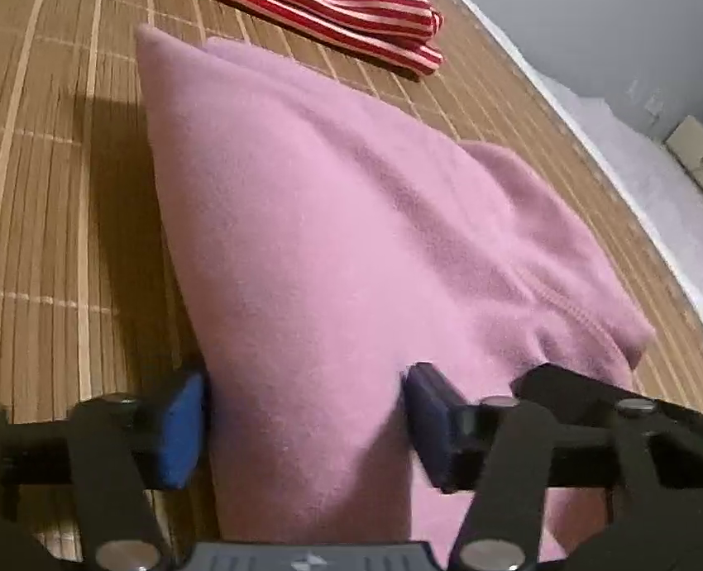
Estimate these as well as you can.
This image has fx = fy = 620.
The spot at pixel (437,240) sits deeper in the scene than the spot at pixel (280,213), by 44 mm.
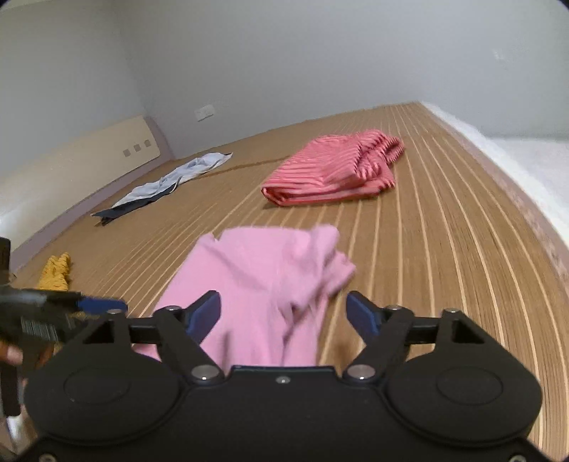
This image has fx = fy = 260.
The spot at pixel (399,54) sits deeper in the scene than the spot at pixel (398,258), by 906 mm.
